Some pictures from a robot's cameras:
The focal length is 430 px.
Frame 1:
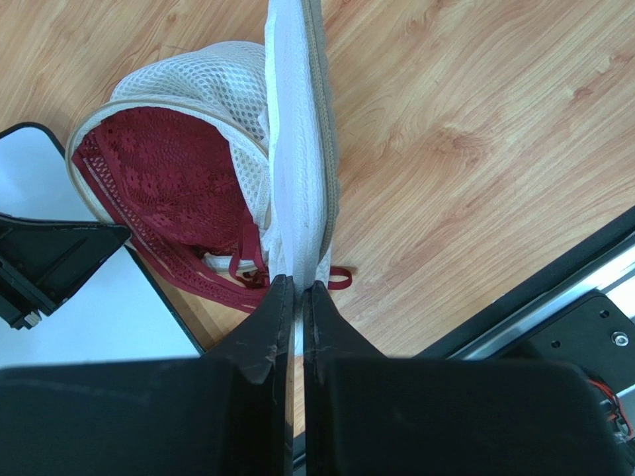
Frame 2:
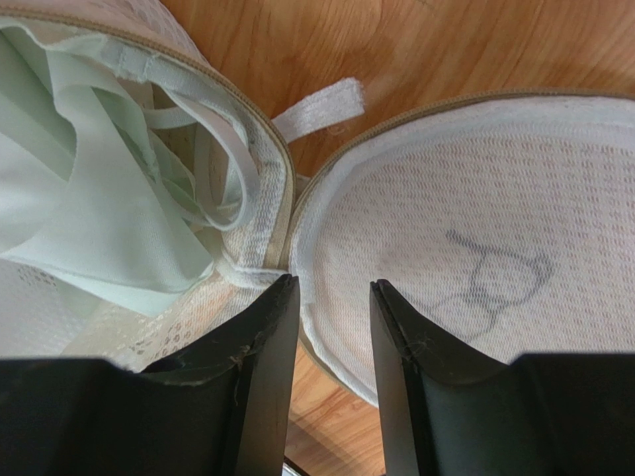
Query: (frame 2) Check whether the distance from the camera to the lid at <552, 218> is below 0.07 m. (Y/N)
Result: N
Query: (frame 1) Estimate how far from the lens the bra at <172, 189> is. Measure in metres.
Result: 0.321 m from the camera.
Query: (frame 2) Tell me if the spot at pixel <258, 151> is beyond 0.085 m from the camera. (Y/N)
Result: Y
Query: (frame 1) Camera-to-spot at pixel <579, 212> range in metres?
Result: 0.318 m, roughly.
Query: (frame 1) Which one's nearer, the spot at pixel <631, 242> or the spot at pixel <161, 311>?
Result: The spot at pixel <631, 242>, it seems.
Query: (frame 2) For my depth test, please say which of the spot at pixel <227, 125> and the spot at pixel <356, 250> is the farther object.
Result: The spot at pixel <356, 250> is further away.
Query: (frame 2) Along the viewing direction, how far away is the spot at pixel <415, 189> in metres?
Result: I'd estimate 0.140 m.
